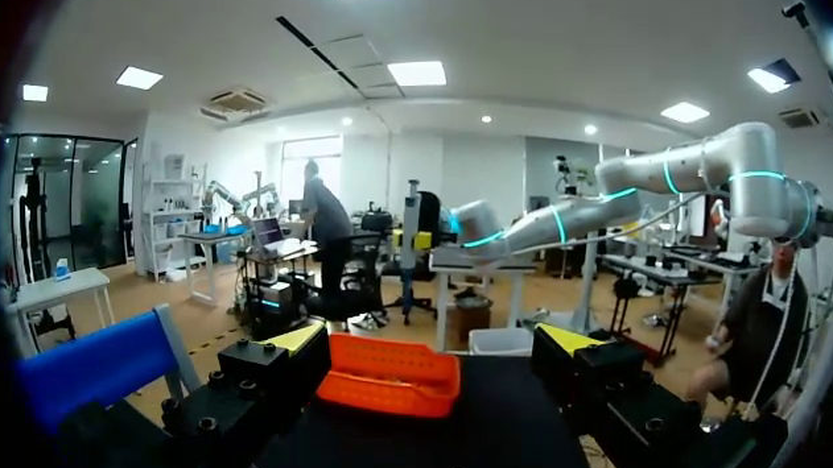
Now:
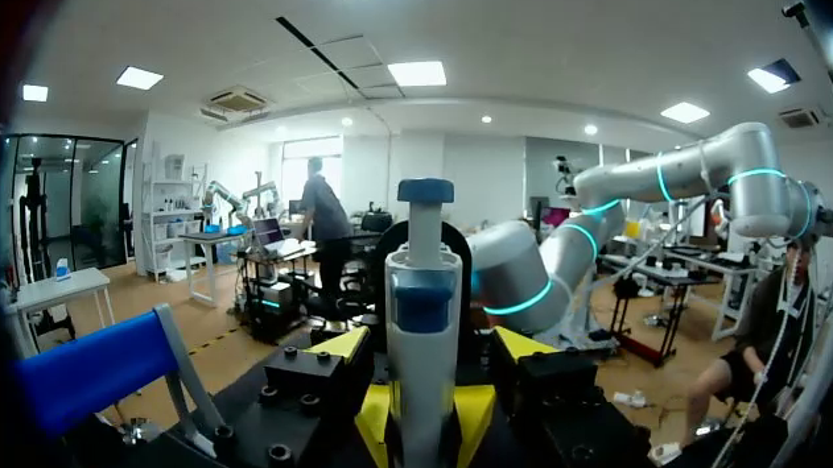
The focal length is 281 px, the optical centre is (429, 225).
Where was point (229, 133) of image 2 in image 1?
[229, 133]
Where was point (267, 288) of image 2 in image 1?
[267, 287]
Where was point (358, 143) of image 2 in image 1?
[358, 142]
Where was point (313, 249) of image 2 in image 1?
[313, 249]
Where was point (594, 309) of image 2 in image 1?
[594, 309]
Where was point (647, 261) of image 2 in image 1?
[647, 261]
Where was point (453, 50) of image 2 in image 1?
[452, 50]
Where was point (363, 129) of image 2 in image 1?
[363, 129]
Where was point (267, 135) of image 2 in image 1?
[267, 134]
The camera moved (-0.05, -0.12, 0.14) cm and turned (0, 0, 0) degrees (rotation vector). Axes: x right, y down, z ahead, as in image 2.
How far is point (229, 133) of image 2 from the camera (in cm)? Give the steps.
In image 1: (229, 133)
Lens distortion: too large to triangulate
Depth ~ 420.4 cm
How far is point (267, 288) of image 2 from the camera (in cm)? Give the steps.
In image 1: (267, 287)
Lens distortion: too large to triangulate
Depth ~ 230.0 cm
